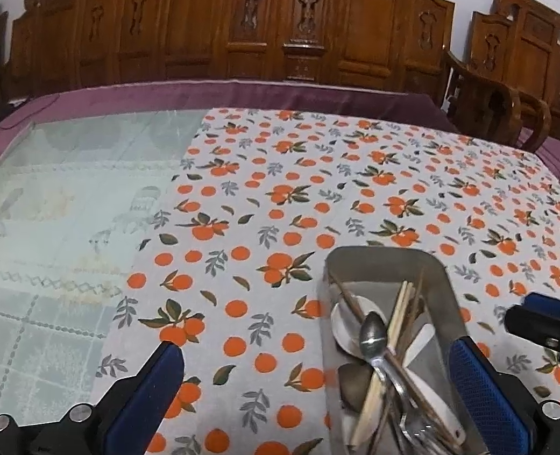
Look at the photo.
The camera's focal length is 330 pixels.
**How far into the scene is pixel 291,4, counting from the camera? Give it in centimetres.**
around 108 centimetres

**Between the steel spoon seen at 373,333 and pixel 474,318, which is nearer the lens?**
the steel spoon seen at 373,333

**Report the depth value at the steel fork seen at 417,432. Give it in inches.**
around 8 inches

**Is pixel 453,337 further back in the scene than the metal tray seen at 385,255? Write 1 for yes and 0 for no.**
0

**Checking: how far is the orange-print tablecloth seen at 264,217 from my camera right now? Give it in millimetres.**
around 419 millimetres

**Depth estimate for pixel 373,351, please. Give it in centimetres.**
around 25 centimetres

